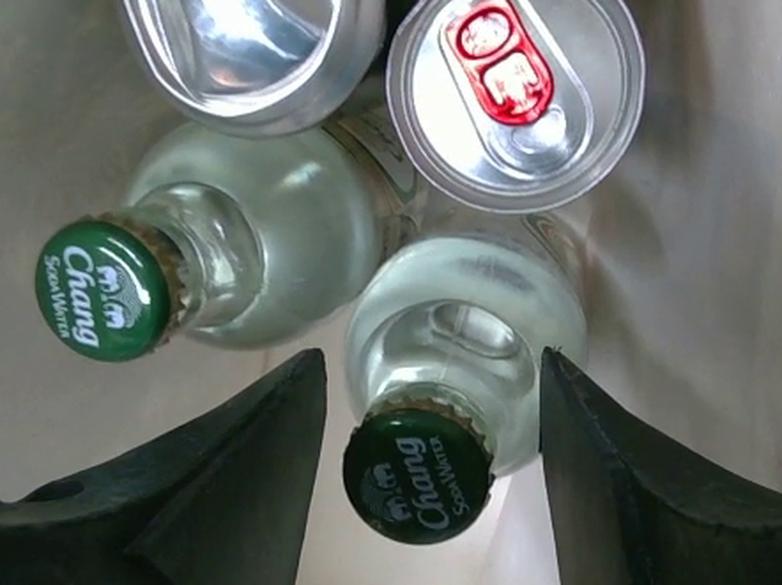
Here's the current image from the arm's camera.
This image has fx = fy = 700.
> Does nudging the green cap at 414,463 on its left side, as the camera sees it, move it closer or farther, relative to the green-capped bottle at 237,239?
Farther
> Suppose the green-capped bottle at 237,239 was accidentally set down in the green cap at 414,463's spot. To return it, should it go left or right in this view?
Left
